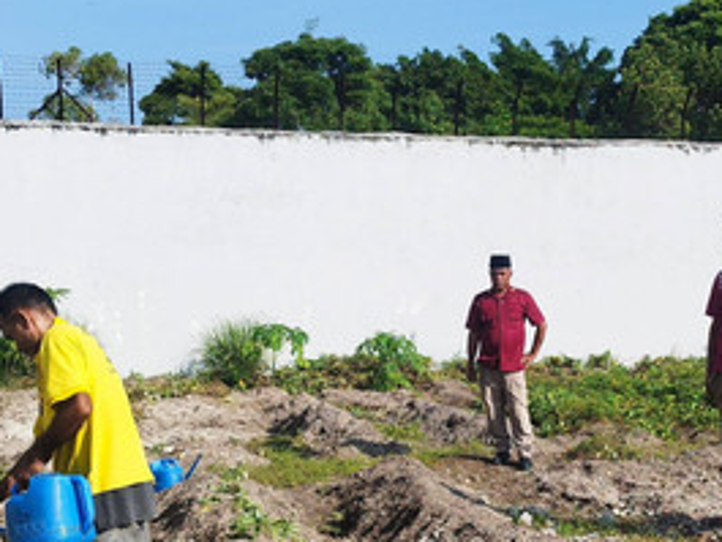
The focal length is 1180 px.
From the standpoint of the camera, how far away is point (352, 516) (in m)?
8.69

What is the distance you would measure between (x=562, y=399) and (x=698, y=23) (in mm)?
34767

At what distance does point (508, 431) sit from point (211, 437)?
336 cm

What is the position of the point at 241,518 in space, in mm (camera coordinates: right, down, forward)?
(-788, 1640, 7801)

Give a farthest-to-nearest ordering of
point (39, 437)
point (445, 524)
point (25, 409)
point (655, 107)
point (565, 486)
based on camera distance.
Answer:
point (655, 107) > point (25, 409) > point (565, 486) > point (445, 524) > point (39, 437)

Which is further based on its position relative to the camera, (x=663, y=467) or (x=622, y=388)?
(x=622, y=388)

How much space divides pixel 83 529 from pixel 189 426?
8.02 meters

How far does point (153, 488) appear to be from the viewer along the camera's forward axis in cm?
500

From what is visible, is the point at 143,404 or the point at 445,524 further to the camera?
the point at 143,404

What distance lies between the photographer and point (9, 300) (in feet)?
15.9

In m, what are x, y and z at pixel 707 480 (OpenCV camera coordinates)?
(2.82, 1.70, 9.31)

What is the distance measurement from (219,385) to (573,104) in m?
28.0

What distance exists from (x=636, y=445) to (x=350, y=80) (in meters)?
32.6

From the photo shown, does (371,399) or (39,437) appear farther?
(371,399)

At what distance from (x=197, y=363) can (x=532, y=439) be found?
7207 mm

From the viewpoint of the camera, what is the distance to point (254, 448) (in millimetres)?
11624

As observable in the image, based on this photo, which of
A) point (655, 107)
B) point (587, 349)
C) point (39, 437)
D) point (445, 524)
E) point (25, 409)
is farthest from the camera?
point (655, 107)

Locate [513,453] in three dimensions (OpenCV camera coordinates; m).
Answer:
(1.34, 1.60, 10.19)

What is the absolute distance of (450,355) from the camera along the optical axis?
1727cm

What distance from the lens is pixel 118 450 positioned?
4.85 meters

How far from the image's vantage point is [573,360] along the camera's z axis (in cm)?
1738

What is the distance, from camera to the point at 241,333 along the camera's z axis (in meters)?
16.3

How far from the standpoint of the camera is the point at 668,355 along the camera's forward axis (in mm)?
17874
